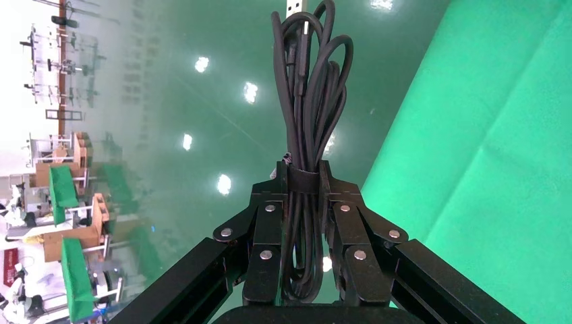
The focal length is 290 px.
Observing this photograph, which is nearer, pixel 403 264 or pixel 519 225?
pixel 403 264

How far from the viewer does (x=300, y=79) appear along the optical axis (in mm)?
154

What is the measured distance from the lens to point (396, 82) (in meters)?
0.40

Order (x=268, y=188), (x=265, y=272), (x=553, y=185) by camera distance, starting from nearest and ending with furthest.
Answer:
(x=265, y=272) → (x=268, y=188) → (x=553, y=185)

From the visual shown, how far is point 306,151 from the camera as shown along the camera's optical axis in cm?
15.7

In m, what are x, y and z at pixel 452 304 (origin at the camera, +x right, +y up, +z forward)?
(0.047, -0.039, 0.082)

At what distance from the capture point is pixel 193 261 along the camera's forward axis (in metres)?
0.09

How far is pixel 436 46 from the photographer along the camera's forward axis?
36.2cm

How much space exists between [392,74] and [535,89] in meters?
0.16

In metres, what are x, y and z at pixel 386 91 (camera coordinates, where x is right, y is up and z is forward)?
(0.141, 0.105, 0.413)

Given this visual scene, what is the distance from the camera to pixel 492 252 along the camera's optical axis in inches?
13.13

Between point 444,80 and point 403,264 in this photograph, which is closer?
point 403,264

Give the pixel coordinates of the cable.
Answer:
(311, 88)

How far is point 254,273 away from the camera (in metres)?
0.09

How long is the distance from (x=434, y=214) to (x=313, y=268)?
0.28 m

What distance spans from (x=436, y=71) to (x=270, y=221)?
0.34m

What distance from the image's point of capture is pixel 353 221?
0.371 feet

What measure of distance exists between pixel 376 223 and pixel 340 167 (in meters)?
0.36
